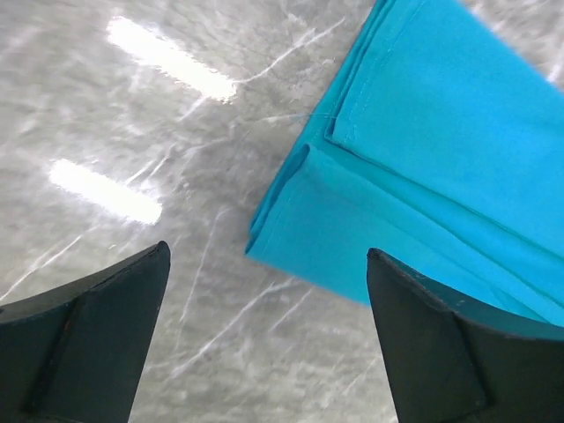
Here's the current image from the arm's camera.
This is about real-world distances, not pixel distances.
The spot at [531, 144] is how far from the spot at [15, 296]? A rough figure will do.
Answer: Straight line: 16 inches.
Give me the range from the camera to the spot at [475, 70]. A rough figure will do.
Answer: 10 inches, roughly.
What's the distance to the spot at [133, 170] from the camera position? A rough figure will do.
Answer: Roughly 9 inches.
